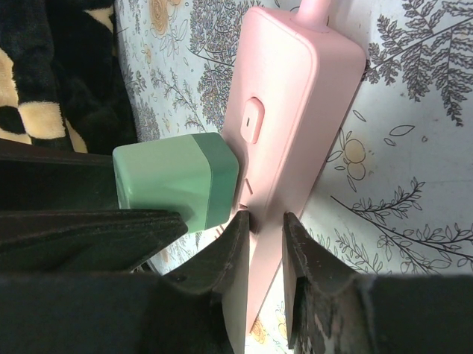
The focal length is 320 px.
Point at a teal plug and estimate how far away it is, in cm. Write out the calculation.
Pixel: (174, 171)
Edge pixels: (172, 137), (183, 219)
Size in pixels = √((183 − 172)² + (219 − 137)²) = 83 px
Real size ≈ 3.4 cm
Distance = focal length × real size / size in pixels = 320 × 3.4 / 83 = 13.1 cm
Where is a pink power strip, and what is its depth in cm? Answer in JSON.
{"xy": [300, 63], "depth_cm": 9.9}
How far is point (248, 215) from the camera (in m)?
0.137
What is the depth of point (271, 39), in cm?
10.7
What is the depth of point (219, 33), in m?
0.187
